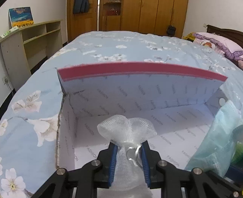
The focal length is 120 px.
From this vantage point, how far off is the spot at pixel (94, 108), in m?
0.166
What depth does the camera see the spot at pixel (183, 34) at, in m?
2.405
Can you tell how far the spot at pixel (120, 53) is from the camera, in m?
0.426
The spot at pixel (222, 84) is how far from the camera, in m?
0.163
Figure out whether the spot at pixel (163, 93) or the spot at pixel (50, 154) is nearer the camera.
spot at pixel (50, 154)
